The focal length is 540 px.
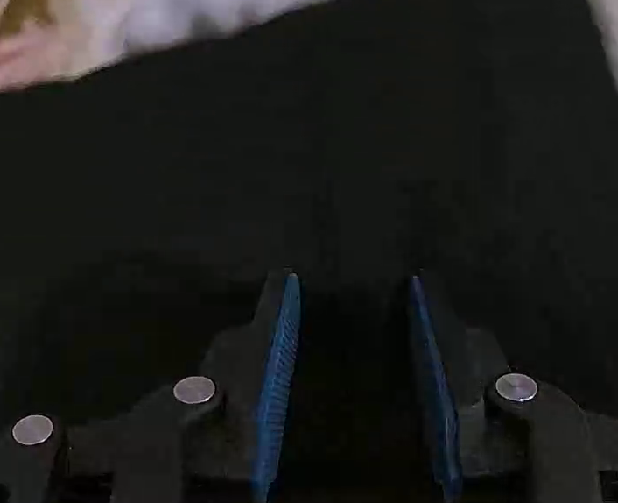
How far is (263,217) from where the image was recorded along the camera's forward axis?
0.146m

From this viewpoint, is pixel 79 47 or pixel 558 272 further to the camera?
pixel 79 47

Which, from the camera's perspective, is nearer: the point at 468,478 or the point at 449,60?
the point at 468,478

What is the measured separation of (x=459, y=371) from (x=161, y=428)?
4.8cm

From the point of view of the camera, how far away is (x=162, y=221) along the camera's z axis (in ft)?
0.504

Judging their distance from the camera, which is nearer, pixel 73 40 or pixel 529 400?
pixel 529 400

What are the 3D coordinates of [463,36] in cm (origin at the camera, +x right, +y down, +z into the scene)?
(4.7, -6.5, 15.1)

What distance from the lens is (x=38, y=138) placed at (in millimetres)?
181

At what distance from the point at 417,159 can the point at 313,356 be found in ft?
0.191

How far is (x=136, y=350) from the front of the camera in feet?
0.458

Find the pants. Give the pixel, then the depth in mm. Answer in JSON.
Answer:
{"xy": [265, 159], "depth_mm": 153}

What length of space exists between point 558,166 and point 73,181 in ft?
0.490

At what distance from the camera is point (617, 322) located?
111mm

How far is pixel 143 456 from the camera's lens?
0.226 ft

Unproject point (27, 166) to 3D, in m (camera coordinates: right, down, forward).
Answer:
(-0.103, -0.027, 0.176)

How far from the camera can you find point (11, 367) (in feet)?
0.477

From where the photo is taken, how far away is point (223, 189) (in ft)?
0.501

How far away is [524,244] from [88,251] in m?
0.123
